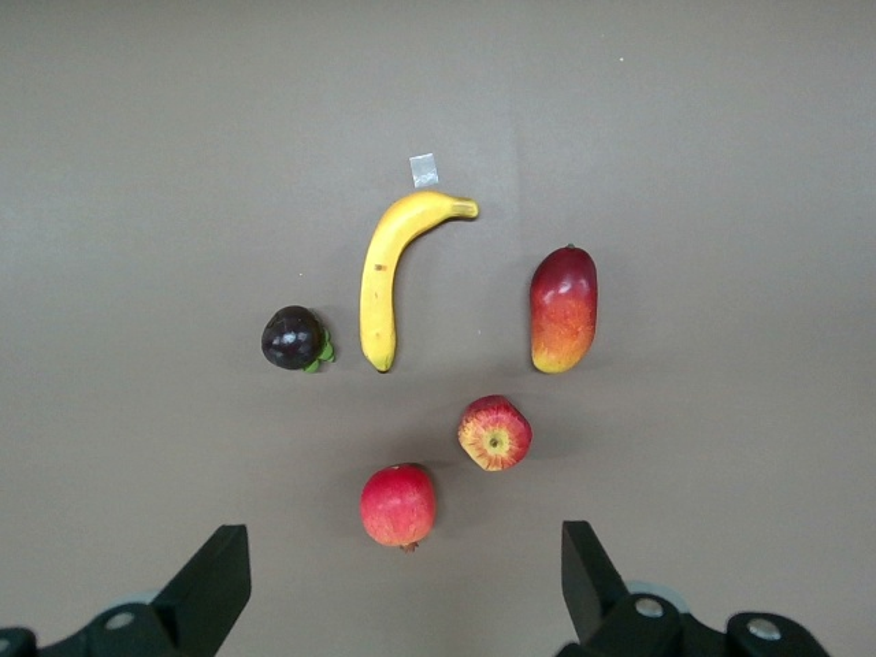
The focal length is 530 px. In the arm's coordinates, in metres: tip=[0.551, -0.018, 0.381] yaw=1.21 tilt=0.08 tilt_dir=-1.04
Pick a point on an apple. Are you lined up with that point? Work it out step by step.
Apple: pixel (494, 431)
Where the gripper would land: (451, 338)
Offset right in the picture ≈ 0.041 m
Offset up in the picture ≈ -0.082 m
Picture right, in the arm's axes = (cos(yaw), sin(yaw)) = (cos(1.21), sin(1.21)) = (0.353, 0.936)
Picture up, in the arm's axes = (-sin(yaw), cos(yaw)) = (-0.936, 0.353)
Move = offset right × picture right + offset up × picture up = 0.041 × (0.353, 0.936) + (-0.082) × (-0.936, 0.353) = (0.091, 0.009) m
New position = tip + move = (0.551, -0.018) + (0.091, 0.009) = (0.642, -0.009) m
Distance to move = √(0.091² + 0.009²) = 0.091 m
Lined up (within 0.02 m)? 0.091 ≥ 0.02, so no
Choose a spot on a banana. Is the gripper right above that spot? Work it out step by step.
Banana: pixel (424, 208)
Where the gripper would land: (451, 338)
Offset right in the picture ≈ -0.021 m
Offset up in the picture ≈ 0.128 m
Picture right, in the arm's axes = (cos(yaw), sin(yaw)) = (cos(1.21), sin(1.21)) = (0.353, 0.936)
Picture up, in the arm's axes = (-sin(yaw), cos(yaw)) = (-0.936, 0.353)
Move = offset right × picture right + offset up × picture up = -0.021 × (0.353, 0.936) + 0.128 × (-0.936, 0.353) = (-0.127, 0.026) m
New position = tip + move = (0.551, -0.018) + (-0.127, 0.026) = (0.424, 0.008) m
Distance to move = √((-0.127)² + 0.026²) = 0.130 m
Lined up (within 0.02 m)? 0.130 ≥ 0.02, so no
